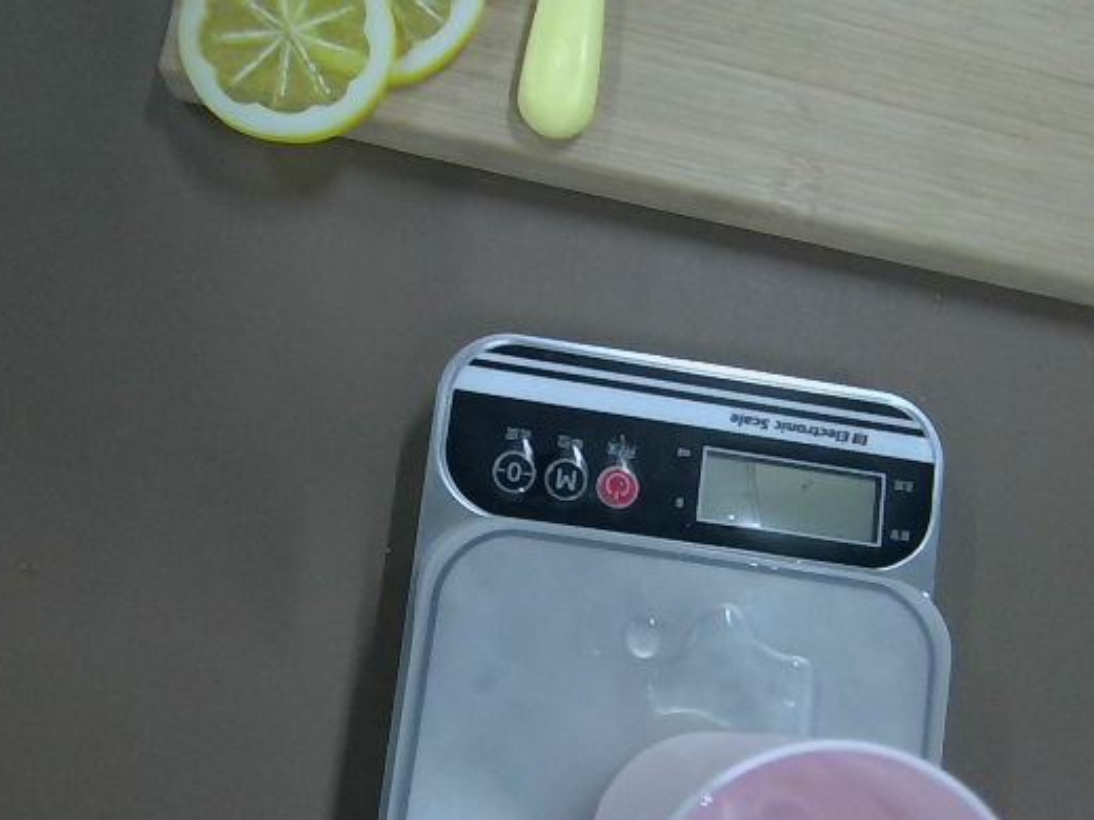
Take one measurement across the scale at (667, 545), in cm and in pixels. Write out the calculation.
Actual size ≈ 14.4 cm
Opposite edges: (402, 666), (942, 738)
Size in pixels = √((942 − 402)² + (738 − 666)²) = 545 px
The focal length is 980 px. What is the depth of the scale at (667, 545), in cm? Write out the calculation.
Depth = focal length × actual size / size in pixels = 980 × 14.4 / 545 = 25.9 cm
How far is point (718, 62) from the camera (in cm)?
29.0
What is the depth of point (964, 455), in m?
0.308
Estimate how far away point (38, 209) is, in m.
0.280
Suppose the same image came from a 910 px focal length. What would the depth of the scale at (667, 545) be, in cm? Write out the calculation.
Depth = focal length × actual size / size in pixels = 910 × 14.4 / 545 = 24.0 cm
